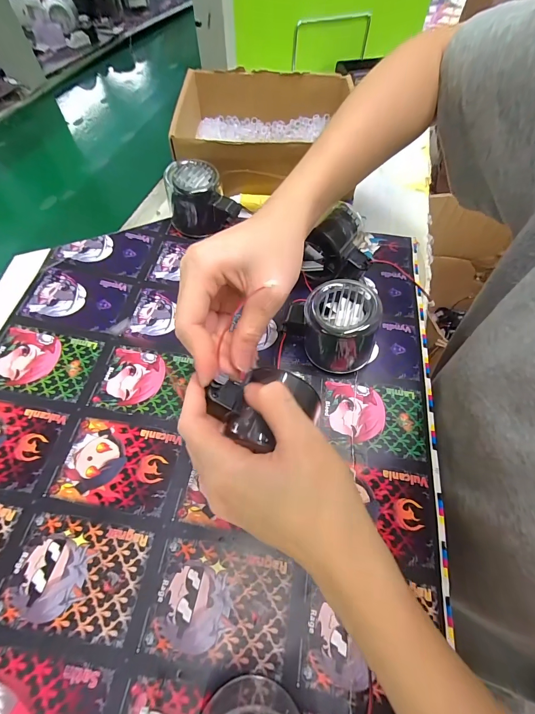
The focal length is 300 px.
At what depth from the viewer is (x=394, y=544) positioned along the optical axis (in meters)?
0.200

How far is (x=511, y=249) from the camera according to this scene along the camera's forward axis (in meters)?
0.224

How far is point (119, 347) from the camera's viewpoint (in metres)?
0.266

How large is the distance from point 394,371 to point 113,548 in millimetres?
246

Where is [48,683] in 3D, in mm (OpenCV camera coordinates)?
(-118, 176, 163)

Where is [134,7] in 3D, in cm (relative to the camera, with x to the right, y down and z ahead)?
(-31.8, -83.7, 72.8)

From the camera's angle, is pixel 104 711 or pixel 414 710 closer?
pixel 414 710

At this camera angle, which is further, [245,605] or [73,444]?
[73,444]

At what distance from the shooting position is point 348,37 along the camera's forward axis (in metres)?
0.515

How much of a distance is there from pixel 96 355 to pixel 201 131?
1.163ft

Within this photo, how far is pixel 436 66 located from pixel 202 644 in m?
0.416

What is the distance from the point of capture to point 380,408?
0.245 meters

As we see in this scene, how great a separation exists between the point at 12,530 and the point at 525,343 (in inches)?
13.37

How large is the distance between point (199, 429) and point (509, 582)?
0.667ft

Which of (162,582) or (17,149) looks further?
(17,149)

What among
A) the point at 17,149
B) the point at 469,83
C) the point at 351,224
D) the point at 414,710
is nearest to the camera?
the point at 414,710

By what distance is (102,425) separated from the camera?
0.233 meters

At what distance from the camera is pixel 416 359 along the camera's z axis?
0.268 m

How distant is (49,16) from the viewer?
0.596m

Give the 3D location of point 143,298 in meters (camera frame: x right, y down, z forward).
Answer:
(-0.120, -0.056, 0.293)

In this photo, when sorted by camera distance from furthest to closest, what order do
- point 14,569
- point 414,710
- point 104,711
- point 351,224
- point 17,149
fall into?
point 17,149
point 351,224
point 14,569
point 104,711
point 414,710

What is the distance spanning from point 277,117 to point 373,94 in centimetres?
29.2

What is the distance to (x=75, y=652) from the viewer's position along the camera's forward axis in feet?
0.560
